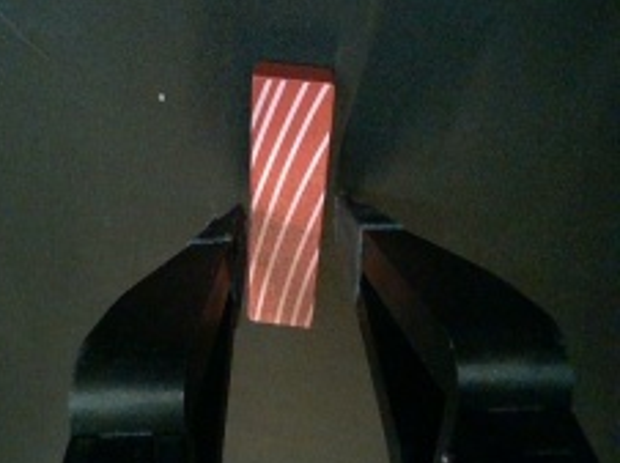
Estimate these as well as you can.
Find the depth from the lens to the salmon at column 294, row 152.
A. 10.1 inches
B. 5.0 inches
B

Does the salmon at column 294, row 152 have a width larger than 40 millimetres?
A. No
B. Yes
A

